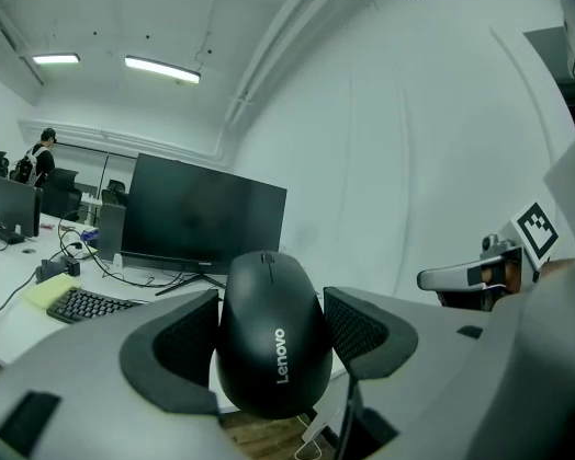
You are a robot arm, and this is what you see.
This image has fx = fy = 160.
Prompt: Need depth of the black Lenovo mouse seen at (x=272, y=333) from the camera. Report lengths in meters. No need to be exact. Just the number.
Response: 0.08

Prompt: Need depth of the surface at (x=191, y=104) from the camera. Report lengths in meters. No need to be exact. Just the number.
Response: 2.41

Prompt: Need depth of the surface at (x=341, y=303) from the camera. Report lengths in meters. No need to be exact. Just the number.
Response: 0.09

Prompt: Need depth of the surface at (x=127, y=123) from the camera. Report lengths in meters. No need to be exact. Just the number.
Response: 1.91

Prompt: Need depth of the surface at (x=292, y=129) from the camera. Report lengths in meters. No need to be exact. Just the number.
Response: 1.33

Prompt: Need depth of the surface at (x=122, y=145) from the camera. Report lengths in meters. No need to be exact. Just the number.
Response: 2.00

